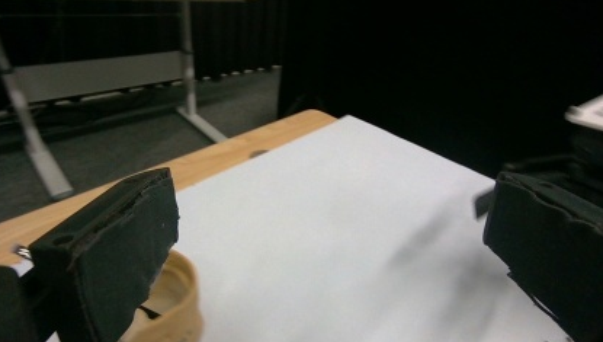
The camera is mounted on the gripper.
Q1. Estimate depth: the surface at (218,296). No need to be exact.
A1. 1 ft

Q2. Depth of the surface at (387,95) from the viewer? No need to be exact.
A2. 4 ft

Q3. Depth to the surface at (162,133), please. No need to be exact.
A3. 5 ft

Q4. Give me the range from the camera to the surface at (199,82). No need to be exact.
A4. 7 ft

Q5. The surface at (160,115) — depth? No need to be exact.
A5. 6 ft

